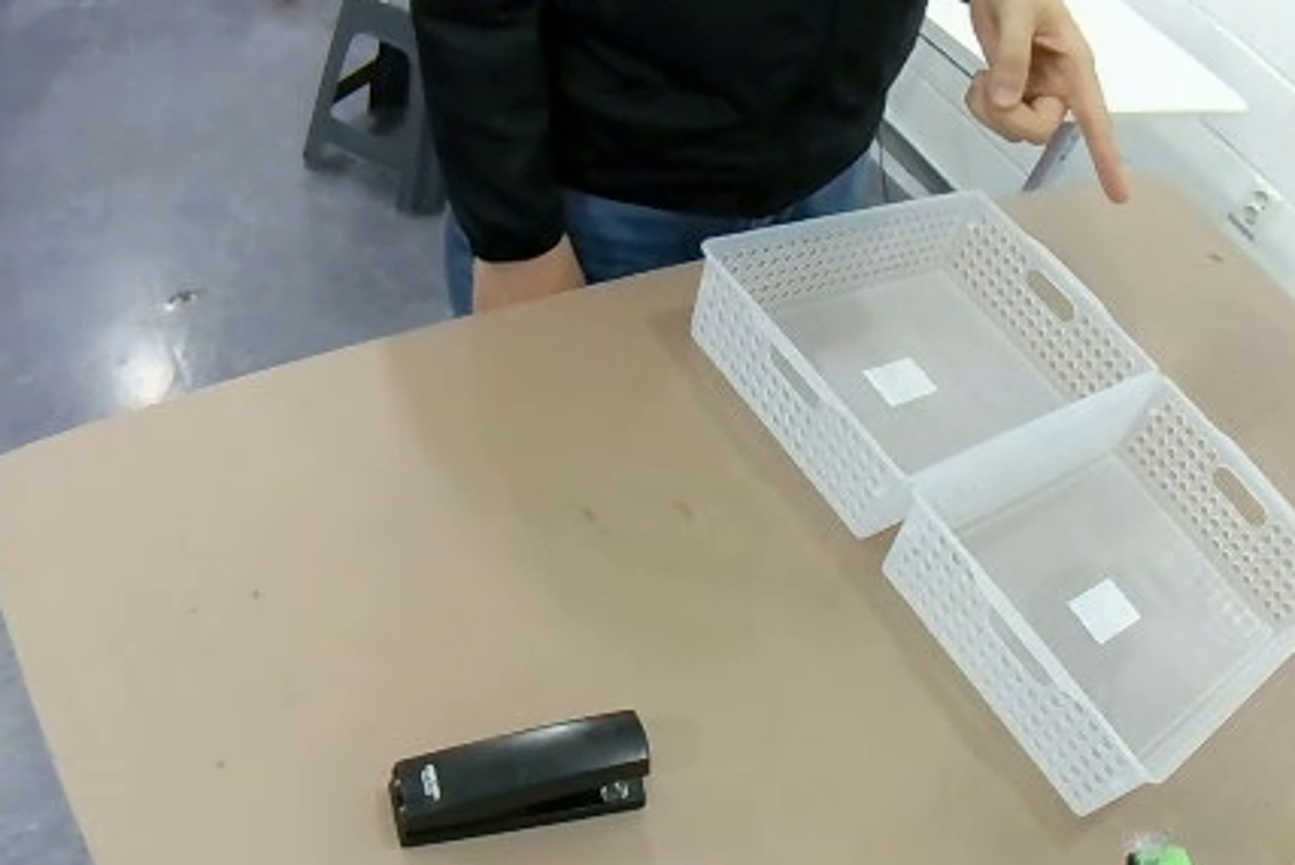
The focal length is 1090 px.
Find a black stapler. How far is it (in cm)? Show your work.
Position in the image: (583, 766)
Opposite edges: (391, 801), (648, 756)
Size in pixels = sqrt((648 - 391)**2 + (801 - 756)**2) = 261 px
Actual size ~ 11.6 cm
Depth = focal length * actual size / size in pixels = 1090 * 11.6 / 261 = 48.4 cm
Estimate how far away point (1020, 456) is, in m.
0.693
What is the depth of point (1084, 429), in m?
0.735
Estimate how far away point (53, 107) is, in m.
1.859
